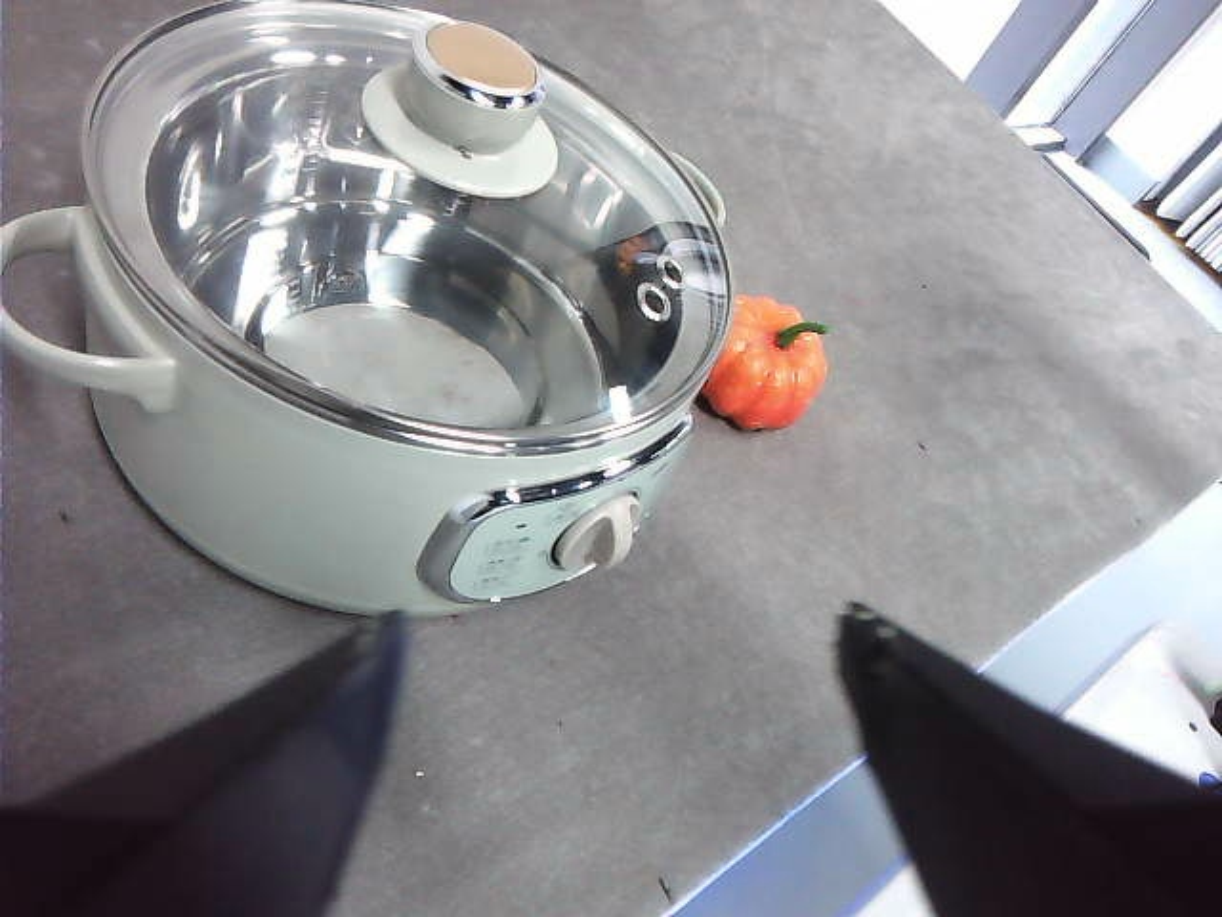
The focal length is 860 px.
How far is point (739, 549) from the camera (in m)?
0.466
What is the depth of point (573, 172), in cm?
41.3
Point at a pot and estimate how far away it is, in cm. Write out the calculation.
Position in the image: (287, 476)
Edge pixels: (85, 123), (660, 490)
Apparent span = √((660 − 85)² + (490 − 123)²) = 682 px
True span ≈ 23.5 cm
Distance = focal length × true span ÷ apparent span = 860 × 23.5 ÷ 682 = 29.6 cm
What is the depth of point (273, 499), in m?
0.295
